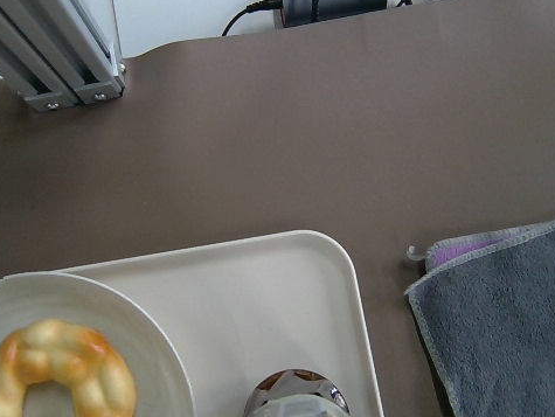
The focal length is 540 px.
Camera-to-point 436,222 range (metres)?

0.37 m.

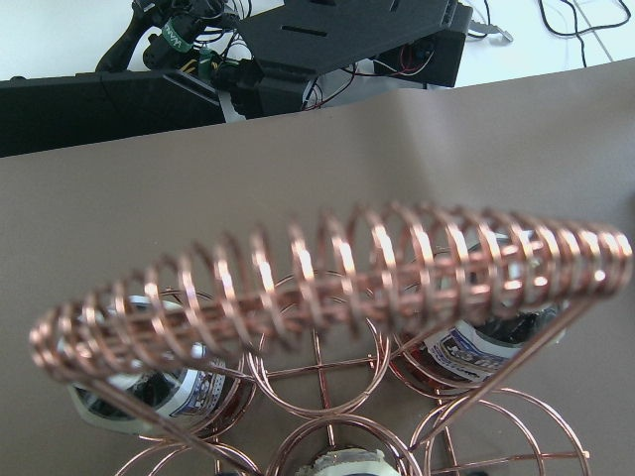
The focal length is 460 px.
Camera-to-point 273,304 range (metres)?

0.08 m.

